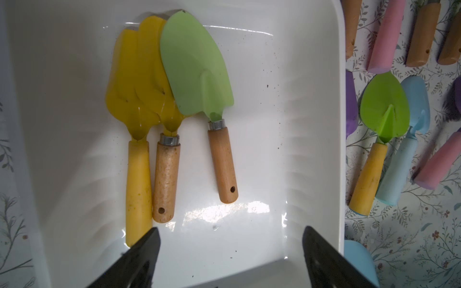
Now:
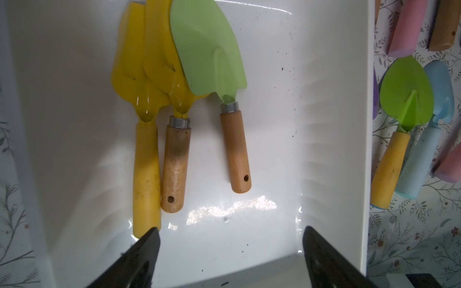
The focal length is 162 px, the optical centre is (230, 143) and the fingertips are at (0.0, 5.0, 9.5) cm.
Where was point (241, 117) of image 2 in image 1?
[227, 133]
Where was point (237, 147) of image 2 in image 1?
[223, 161]
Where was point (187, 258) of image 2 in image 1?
[179, 265]
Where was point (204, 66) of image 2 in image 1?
[192, 88]
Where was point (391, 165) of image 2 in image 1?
[371, 175]
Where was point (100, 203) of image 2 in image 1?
[95, 214]
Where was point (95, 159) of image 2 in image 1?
[91, 173]
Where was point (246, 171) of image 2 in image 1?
[233, 182]
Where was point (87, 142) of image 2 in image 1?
[82, 159]
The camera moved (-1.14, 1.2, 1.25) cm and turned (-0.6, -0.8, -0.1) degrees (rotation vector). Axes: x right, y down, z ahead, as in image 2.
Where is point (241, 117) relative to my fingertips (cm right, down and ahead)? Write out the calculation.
Match in image 1: (227, 133)
Lens distortion: small
With the camera's turn undone = (227, 133) rotated by (0.6, 0.8, 0.1) degrees = (229, 131)
Disparity in y = 131 − 117 = 14 px
Pixels from centre = 131 − 143 = -12 px
Depth = (focal length × move down − pixels from centre × move ahead) ÷ disparity = (162 × 1.2 − (-12) × 1.25) ÷ 14 = (194.4 − (-15)) ÷ 14 = 209.4 ÷ 14 = 15.0 cm
Right of the camera = (x − centre x) × depth ÷ focal length = (241 − 230) × 15.0 ÷ 162 = 1.0 cm
Down from the camera = (y − centre y) × depth ÷ focal length = (117 − 143) × 15.0 ÷ 162 = -2.4 cm
From the fingertips = (right, down, depth) − fingertips = (1.0, -2.4, 15.0) − (0.0, 5.0, 9.5) = (1.0, -7.4, 5.5) cm
Between the fingers? no
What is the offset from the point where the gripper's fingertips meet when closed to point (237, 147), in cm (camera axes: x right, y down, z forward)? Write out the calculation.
Match in image 1: (223, 161)
Lens distortion: small
With the camera's turn undone = (223, 161) rotated by (0.6, 0.8, 0.1) degrees = (225, 159)
Disparity in x = 225 − 237 = -12 px
Pixels from centre = 225 − 230 = -5 px
Depth = (focal length × move right − pixels from centre × move ahead) ÷ disparity = (162 × (-1.14) − (-5) × 1.25) ÷ (-12) = (-184.68 − (-6.25)) ÷ (-12) = -178.43 ÷ (-12) = 14.9 cm
Right of the camera = (x − centre x) × depth ÷ focal length = (237 − 230) × 14.9 ÷ 162 = 0.6 cm
Down from the camera = (y − centre y) × depth ÷ focal length = (147 − 143) × 14.9 ÷ 162 = 0.4 cm
From the fingertips = (right, down, depth) − fingertips = (0.6, 0.4, 14.9) − (0.0, 5.0, 9.5) = (0.6, -4.6, 5.4) cm
Between the fingers? no
